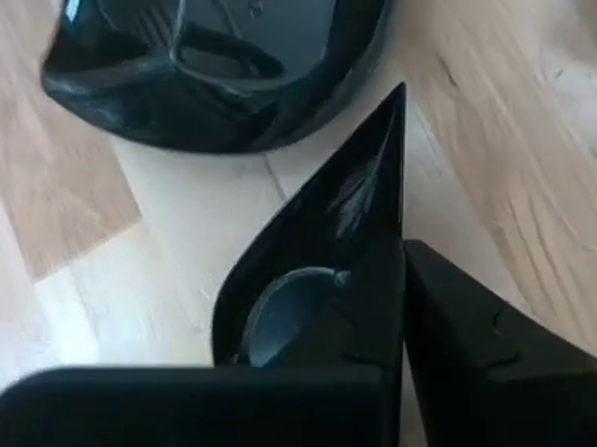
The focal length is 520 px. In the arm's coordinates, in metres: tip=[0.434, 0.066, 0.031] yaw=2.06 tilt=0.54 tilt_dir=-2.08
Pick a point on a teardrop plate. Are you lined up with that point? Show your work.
Teardrop plate: pixel (338, 223)
Where the gripper would land: (423, 251)
Error right in the picture ≈ -0.018 m
Error up in the picture ≈ 0.007 m
Picture right, in the arm's axes = (cos(yaw), sin(yaw)) = (cos(2.06), sin(2.06)) = (-0.470, 0.883)
Picture up, in the arm's axes = (-sin(yaw), cos(yaw)) = (-0.883, -0.470)
Move = error right × picture right + error up × picture up = -0.018 × (-0.470, 0.883) + 0.007 × (-0.883, -0.470) = (0.002, -0.019) m
Target = tip + move = (0.434, 0.066) + (0.002, -0.019) = (0.436, 0.047) m
Distance to move = √(0.002² + (-0.019)²) = 0.019 m
Lined up (within 0.02 m)? 0.019 < 0.02, so yes
